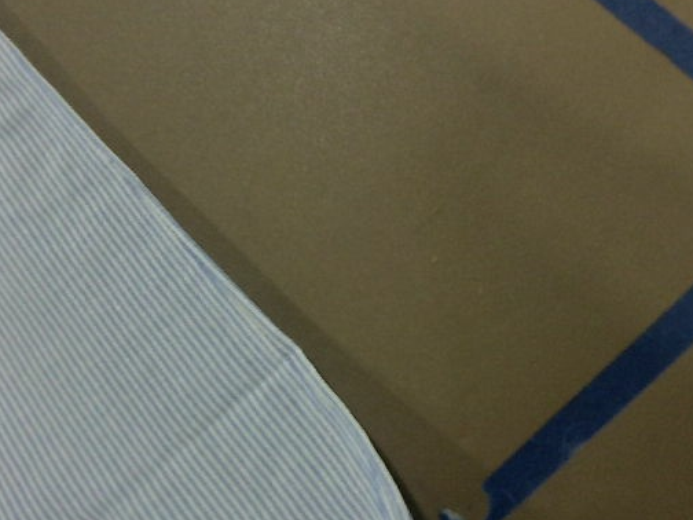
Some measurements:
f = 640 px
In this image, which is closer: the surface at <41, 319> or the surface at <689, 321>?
The surface at <689, 321>
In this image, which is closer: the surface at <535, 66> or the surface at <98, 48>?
The surface at <535, 66>
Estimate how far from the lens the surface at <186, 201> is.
19.9 centimetres
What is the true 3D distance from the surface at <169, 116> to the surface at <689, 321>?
16.2 centimetres
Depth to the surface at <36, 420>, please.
19.8 centimetres
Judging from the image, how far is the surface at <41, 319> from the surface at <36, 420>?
3.1 centimetres
